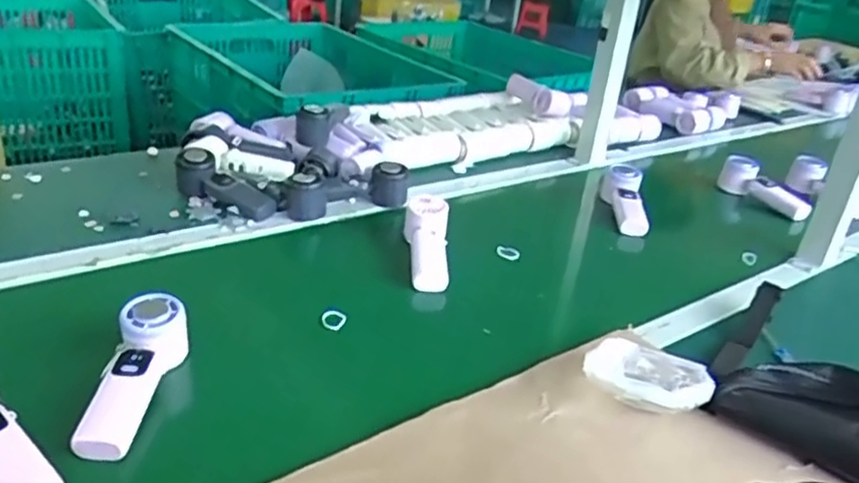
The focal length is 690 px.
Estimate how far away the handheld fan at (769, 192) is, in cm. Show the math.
Edges: (721, 168), (812, 207)
True span: about 18.0 cm
Span in the image = sqrt((812 - 721)^2 + (207 - 168)^2) = 99 px
Distance from the camera = focal length * true span / span in the image = 690 * 18.0 / 99 = 125.5 cm
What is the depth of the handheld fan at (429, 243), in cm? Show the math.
Edges: (426, 194), (426, 292)
True span: about 12.7 cm
Span in the image = 292 - 194 = 98 px
Distance from the camera = focal length * true span / span in the image = 690 * 12.7 / 98 = 89.4 cm
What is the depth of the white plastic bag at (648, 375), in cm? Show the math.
Edges: (584, 357), (710, 399)
True span: about 12.7 cm
Span in the image = sqrt((710 - 584)^2 + (399 - 357)^2) = 133 px
Distance from the camera = focal length * true span / span in the image = 690 * 12.7 / 133 = 65.9 cm
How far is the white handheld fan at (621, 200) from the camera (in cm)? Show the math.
Edges: (618, 164), (628, 236)
True span: about 11.7 cm
Span in the image = sqrt((628 - 618)^2 + (236 - 164)^2) = 73 px
Distance from the camera = focal length * true span / span in the image = 690 * 11.7 / 73 = 110.6 cm
